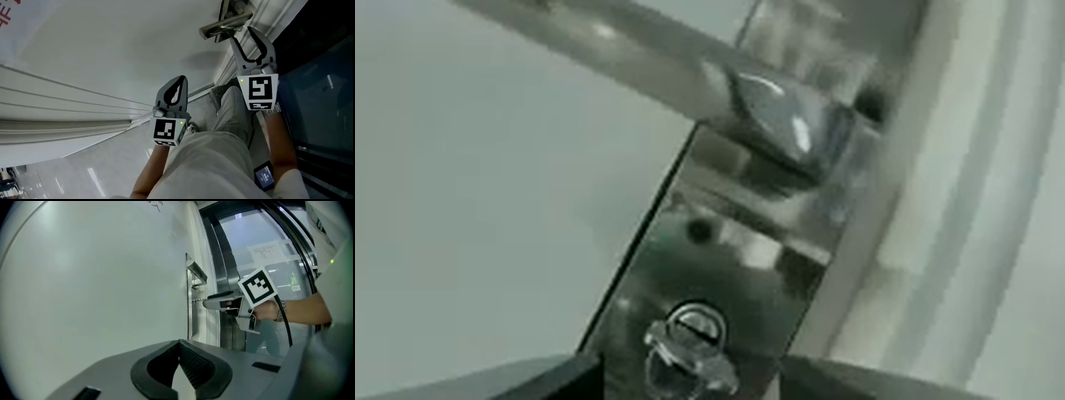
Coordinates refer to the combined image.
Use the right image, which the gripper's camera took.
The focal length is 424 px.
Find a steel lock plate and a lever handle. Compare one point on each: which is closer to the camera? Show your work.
Steel lock plate: at (845, 10), depth: about 17.1 cm
Lever handle: at (585, 29), depth: about 10.4 cm
Depths: 10.4 < 17.1
Answer: lever handle
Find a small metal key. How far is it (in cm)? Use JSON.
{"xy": [687, 350], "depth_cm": 14.1}
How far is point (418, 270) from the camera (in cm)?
15.9
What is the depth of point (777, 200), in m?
0.147
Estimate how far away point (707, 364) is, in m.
0.140
